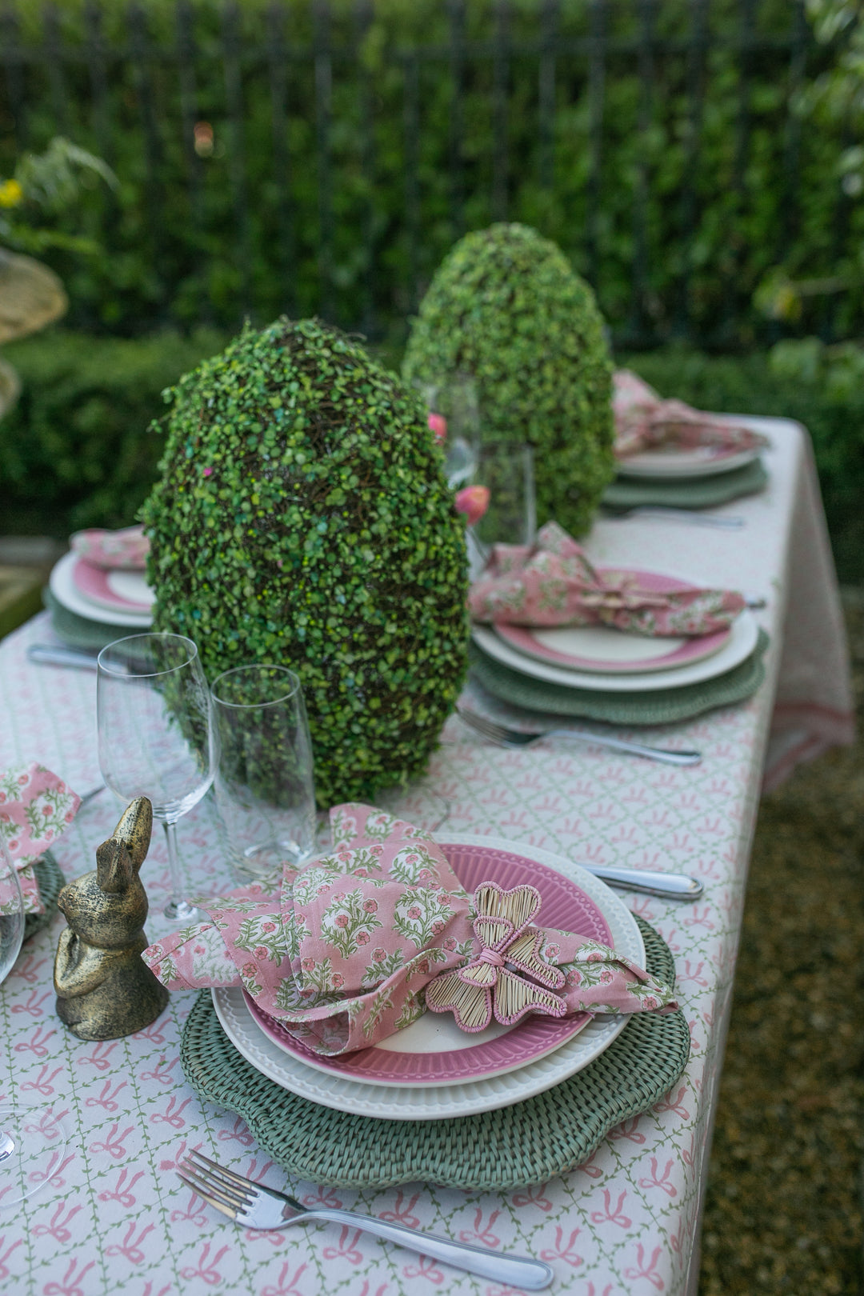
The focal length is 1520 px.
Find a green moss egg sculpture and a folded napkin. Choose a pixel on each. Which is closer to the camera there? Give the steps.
Green moss egg sculpture: pixel (314, 545), depth: about 121.9 cm
Folded napkin: pixel (370, 940), depth: about 102.3 cm
Comparison: 102.3 < 121.9
Closer: folded napkin
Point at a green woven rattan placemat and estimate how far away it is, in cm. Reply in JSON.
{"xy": [456, 1139], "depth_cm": 94.3}
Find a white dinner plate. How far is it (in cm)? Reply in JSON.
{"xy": [445, 1094], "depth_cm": 95.7}
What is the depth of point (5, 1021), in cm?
108.4
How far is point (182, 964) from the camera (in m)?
1.020
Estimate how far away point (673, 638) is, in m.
1.537
